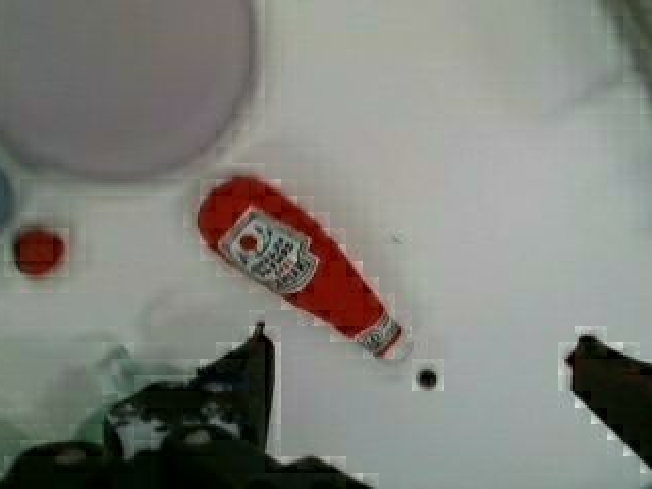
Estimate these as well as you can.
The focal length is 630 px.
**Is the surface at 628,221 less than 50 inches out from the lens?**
Yes

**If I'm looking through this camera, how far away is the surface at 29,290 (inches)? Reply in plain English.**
It's 20.1 inches away.

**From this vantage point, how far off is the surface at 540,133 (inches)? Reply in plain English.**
The camera is 21.5 inches from the surface at 540,133.

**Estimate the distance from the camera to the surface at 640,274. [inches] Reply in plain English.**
Close to 21.4 inches.

